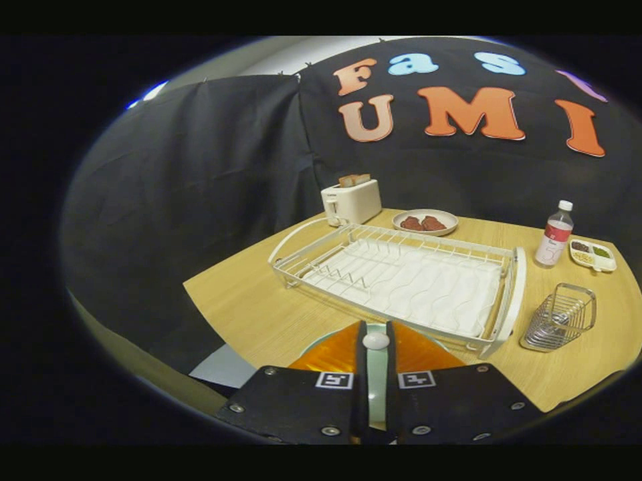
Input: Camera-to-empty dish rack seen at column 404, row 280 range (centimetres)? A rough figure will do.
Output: Approx. 39cm.
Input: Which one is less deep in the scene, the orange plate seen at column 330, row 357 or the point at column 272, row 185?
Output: The orange plate seen at column 330, row 357.
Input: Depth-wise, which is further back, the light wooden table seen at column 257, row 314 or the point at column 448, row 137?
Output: The point at column 448, row 137.
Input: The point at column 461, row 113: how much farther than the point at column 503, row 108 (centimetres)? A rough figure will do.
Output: Approx. 12cm.
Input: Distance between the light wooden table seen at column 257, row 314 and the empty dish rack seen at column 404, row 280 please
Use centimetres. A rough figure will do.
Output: Approx. 31cm.
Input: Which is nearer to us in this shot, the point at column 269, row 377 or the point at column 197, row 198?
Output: The point at column 269, row 377.
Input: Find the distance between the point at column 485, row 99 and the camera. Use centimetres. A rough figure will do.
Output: Approx. 39cm.
